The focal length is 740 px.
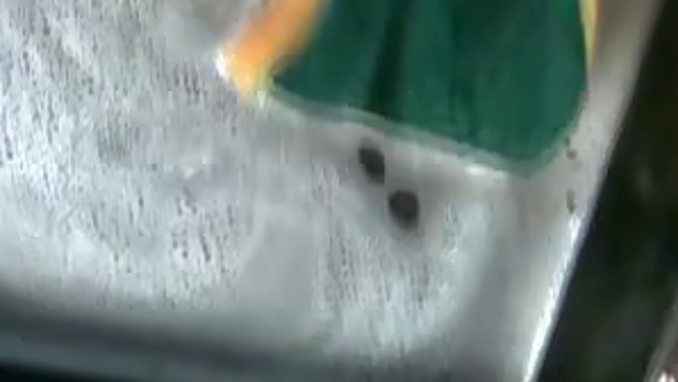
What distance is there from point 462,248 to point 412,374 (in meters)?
0.04

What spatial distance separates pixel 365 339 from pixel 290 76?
0.08m

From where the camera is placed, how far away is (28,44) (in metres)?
0.16

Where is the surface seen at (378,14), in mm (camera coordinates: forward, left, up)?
(134, -7, 33)

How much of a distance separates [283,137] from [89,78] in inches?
1.80

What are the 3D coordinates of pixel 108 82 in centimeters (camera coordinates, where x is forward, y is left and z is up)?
(16.5, 5.2, 2.5)

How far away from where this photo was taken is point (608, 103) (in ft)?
0.56

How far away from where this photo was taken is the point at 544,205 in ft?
0.59

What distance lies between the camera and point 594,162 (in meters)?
0.18

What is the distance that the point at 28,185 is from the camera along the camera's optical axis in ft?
0.56

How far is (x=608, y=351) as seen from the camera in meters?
0.18

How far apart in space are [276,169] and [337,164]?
1.4 cm

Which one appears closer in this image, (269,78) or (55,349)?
(269,78)

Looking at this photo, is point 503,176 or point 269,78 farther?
point 503,176

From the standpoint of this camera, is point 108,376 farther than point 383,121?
Yes

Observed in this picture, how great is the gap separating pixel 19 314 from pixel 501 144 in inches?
4.86

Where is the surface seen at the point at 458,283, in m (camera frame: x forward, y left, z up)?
(0.186, -0.029, -0.022)

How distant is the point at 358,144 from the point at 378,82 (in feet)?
0.11

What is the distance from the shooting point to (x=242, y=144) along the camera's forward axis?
0.561 feet

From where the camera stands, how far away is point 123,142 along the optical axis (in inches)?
6.67

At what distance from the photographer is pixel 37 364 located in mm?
186
